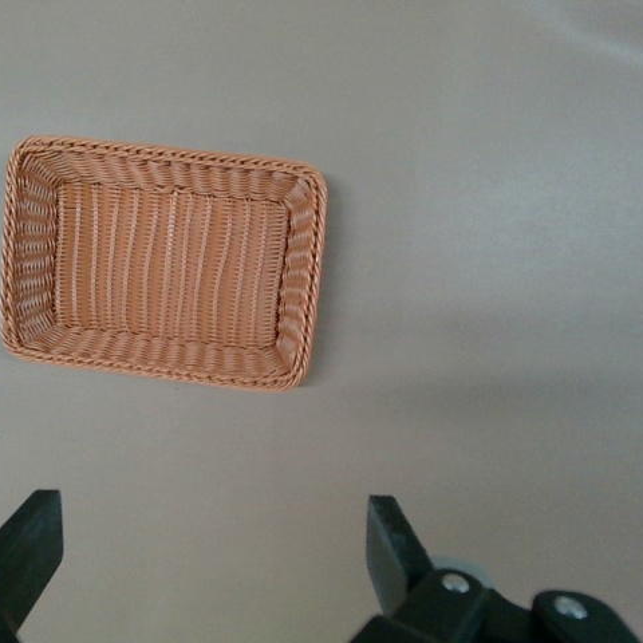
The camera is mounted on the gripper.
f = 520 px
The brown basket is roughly 0.242 metres across.
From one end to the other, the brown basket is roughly 0.343 metres.
